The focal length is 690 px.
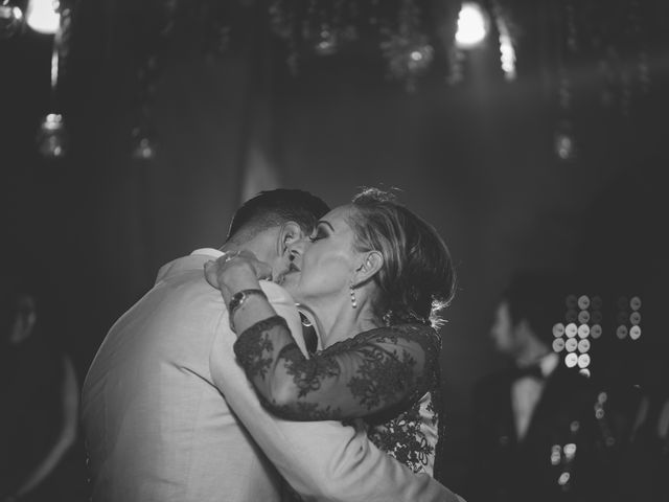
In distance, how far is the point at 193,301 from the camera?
1.50 meters

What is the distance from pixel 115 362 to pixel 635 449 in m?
3.05

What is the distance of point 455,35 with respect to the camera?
10.6ft

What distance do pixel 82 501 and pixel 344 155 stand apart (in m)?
4.23

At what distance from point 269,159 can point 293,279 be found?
495cm

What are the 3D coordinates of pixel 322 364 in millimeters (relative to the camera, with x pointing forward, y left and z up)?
(1440, 25, -237)

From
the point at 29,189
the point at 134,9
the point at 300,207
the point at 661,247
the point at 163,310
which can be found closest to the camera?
the point at 163,310

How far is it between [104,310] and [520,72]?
4.92m

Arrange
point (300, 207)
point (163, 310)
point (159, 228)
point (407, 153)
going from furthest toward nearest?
point (407, 153) → point (159, 228) → point (300, 207) → point (163, 310)

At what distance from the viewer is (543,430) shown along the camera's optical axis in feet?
13.4

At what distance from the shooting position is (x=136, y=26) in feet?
10.6

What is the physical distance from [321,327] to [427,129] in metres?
6.13

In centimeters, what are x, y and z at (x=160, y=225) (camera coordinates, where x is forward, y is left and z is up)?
(517, 130, 19)

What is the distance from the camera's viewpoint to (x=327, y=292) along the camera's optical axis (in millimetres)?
1914

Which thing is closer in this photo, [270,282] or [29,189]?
[270,282]

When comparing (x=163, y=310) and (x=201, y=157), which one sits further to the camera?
(x=201, y=157)

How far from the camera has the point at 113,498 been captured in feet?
4.93

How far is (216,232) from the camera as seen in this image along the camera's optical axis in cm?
558

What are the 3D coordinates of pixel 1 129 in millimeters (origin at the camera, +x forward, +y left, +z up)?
(4008, 1934, 707)

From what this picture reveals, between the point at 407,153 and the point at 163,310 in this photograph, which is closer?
the point at 163,310

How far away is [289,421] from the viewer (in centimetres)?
139

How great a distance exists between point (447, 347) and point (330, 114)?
346 cm

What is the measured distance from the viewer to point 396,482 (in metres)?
1.45
